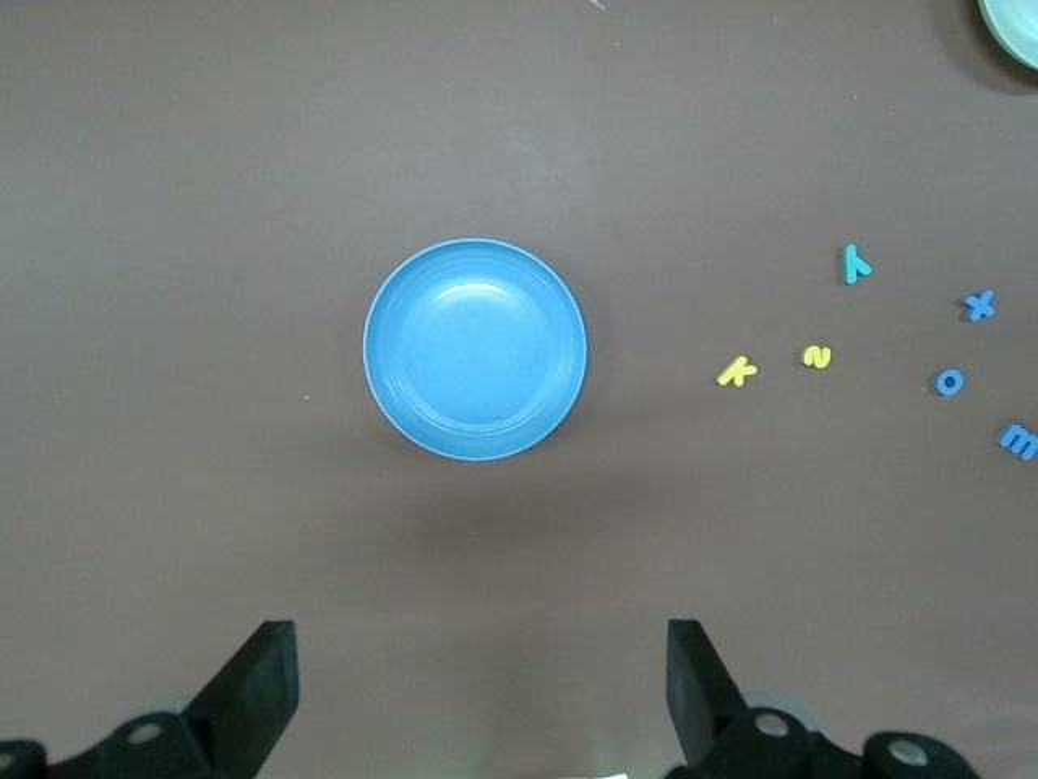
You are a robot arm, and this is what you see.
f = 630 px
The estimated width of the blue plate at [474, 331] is 0.199 m.
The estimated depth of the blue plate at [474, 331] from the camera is 0.571 m.
